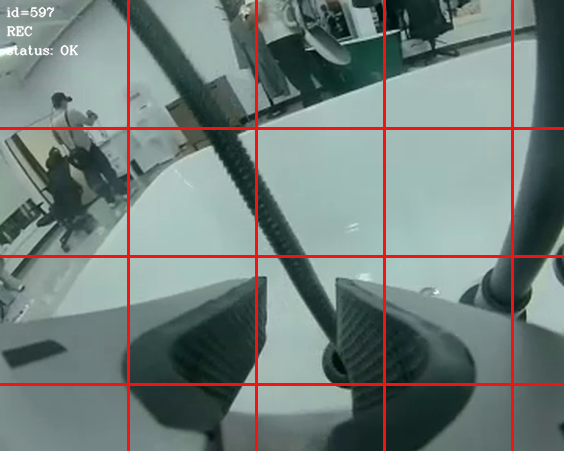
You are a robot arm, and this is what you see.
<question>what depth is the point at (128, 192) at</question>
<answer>2.66 m, roughly.</answer>
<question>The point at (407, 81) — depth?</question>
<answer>About 0.54 m from the camera.</answer>
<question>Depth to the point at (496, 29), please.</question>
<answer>It's roughly 1.74 m from the lens.</answer>
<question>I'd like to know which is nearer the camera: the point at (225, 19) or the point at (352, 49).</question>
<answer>The point at (352, 49) sits closer.</answer>
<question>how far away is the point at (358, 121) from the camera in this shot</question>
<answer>It's about 0.61 m away.</answer>
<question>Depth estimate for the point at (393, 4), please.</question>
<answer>About 1.99 m.</answer>
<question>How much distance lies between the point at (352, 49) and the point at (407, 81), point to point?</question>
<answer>Roughly 1.91 m in a straight line.</answer>
